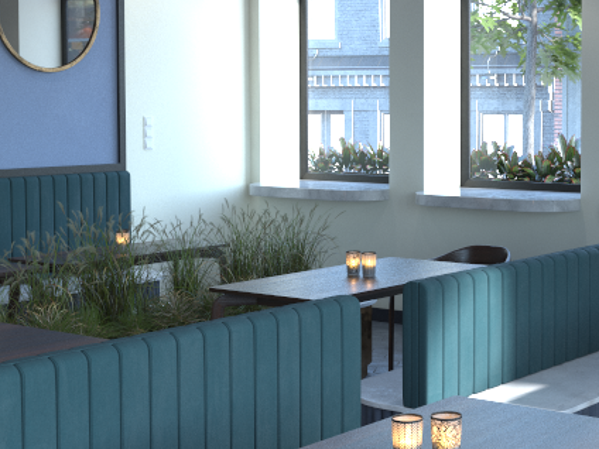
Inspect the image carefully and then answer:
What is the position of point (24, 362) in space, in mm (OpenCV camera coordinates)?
(-725, 365, 3495)

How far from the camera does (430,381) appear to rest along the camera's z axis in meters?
4.87

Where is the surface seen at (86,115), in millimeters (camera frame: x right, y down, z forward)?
(-1466, -768, 8965)

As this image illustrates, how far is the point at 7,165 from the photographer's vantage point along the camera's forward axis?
8.52m

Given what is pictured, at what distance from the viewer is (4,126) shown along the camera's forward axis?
848 centimetres

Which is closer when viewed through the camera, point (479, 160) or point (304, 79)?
point (479, 160)

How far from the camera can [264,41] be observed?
33.1ft

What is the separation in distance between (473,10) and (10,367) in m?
6.48

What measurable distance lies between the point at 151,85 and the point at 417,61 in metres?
1.97

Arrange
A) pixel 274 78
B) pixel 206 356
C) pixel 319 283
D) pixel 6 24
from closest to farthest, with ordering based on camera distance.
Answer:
pixel 206 356, pixel 319 283, pixel 6 24, pixel 274 78

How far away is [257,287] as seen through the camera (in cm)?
612

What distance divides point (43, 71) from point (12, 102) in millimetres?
309

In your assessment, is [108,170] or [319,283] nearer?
[319,283]

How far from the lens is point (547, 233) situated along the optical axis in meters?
8.43

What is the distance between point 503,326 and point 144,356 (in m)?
1.98

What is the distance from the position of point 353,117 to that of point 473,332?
17.0ft

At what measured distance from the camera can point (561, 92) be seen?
28.9 ft

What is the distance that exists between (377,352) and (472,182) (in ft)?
5.77

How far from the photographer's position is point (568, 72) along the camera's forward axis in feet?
28.8

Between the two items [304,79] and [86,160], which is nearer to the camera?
[86,160]

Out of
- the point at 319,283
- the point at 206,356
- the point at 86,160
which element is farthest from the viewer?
the point at 86,160

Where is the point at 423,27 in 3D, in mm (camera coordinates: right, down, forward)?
(889, -1426, 8985)

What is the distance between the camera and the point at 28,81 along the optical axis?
8.59 metres
